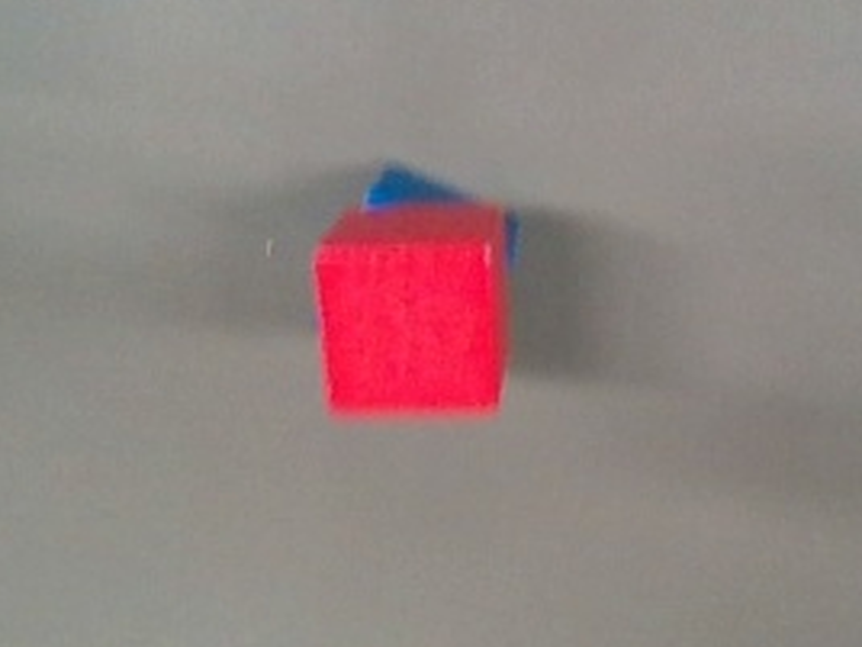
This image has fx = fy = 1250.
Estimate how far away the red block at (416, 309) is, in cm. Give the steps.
Real size ≈ 5.1 cm
Edges: (320, 309), (506, 309)
Apparent size = 506 − 320 = 186 px
Depth = focal length × real size / apparent size = 1250 × 5.1 / 186 = 34.3 cm
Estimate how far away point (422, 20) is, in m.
0.418
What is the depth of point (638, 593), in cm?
47.4
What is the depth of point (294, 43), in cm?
42.1
